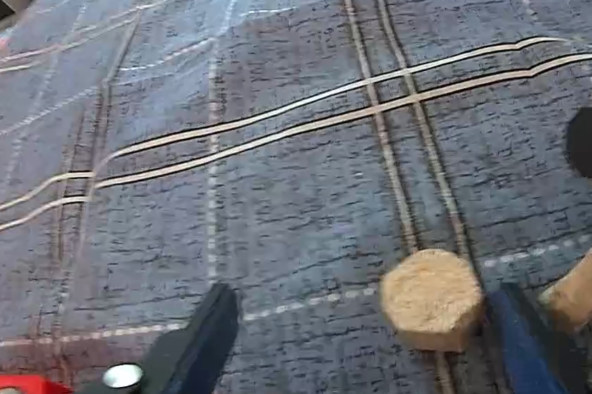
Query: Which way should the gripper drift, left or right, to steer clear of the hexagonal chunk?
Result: Left.
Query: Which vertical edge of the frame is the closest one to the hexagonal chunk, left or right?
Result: Right.
